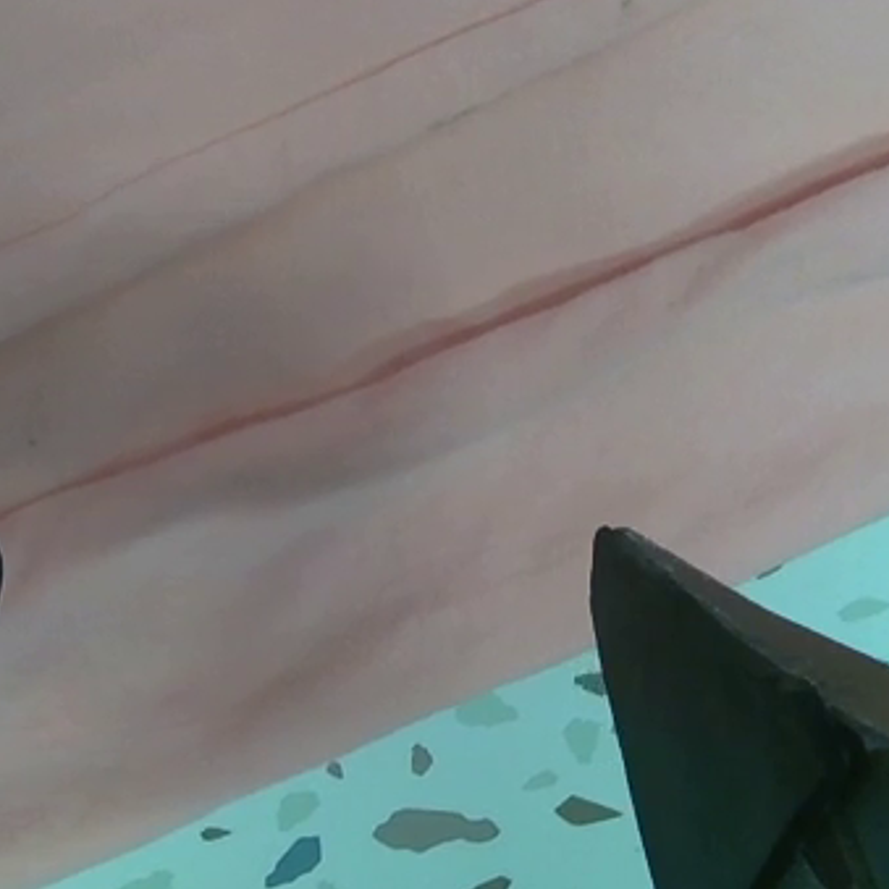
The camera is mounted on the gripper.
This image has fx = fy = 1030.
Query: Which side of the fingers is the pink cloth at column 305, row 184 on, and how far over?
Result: Right 0.1 centimetres
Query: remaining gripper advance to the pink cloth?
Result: Around 6.9 centimetres
